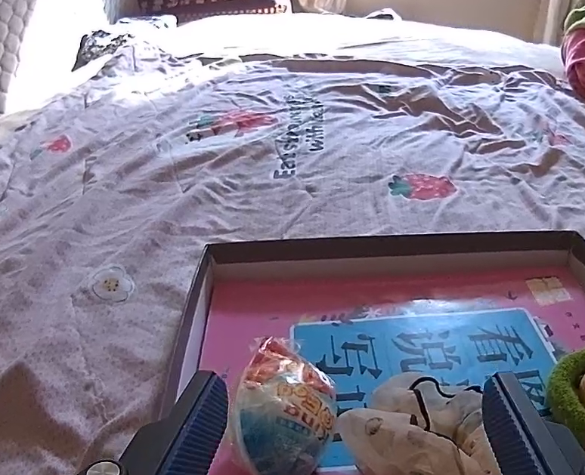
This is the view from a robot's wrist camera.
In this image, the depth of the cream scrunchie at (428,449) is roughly 14 cm.
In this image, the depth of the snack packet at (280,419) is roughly 19 cm.
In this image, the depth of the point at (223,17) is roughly 156 cm.
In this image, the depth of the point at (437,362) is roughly 27 cm.
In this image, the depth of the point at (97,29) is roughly 120 cm.
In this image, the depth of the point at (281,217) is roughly 43 cm.
